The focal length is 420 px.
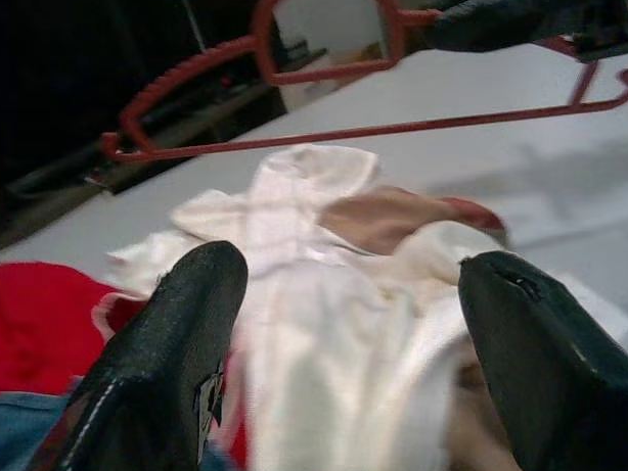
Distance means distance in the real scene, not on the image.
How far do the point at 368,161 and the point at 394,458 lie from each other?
333 mm

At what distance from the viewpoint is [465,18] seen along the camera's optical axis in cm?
20.5

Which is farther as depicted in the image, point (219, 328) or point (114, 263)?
point (114, 263)

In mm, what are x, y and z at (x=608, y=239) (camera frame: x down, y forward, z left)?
(3, 258, -185)

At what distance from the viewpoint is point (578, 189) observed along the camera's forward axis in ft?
1.001

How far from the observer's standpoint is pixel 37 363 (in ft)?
1.094

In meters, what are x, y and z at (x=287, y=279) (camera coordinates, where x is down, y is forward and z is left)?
(0.031, 0.286, 0.018)

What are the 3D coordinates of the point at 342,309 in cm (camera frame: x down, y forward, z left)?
(4.3, 24.1, -1.7)

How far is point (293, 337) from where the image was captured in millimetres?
225

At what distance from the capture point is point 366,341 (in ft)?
0.706

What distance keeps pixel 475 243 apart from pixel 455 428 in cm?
12.2

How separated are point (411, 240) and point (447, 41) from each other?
0.124m

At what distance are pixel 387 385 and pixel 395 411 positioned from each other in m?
0.015

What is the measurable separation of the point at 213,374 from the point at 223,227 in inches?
13.51

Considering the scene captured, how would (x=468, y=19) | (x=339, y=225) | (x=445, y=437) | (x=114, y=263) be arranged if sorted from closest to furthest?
1. (x=445, y=437)
2. (x=468, y=19)
3. (x=339, y=225)
4. (x=114, y=263)

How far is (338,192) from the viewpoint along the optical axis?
431 mm

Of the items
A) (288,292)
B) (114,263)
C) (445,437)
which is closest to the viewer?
(445,437)

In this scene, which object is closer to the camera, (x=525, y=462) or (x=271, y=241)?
(x=525, y=462)

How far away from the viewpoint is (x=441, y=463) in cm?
15.9

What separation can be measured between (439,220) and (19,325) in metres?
0.383

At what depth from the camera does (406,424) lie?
0.551ft

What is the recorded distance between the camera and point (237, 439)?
0.605 ft

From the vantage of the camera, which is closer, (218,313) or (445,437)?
(218,313)
